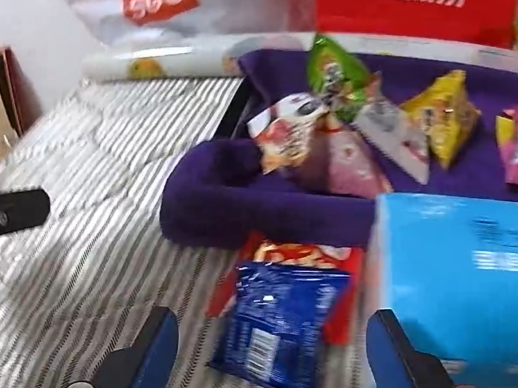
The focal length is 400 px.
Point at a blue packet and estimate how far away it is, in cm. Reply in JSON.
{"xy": [271, 341], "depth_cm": 16.7}
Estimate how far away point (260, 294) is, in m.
0.173
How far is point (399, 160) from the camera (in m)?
0.249
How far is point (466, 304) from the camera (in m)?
0.128
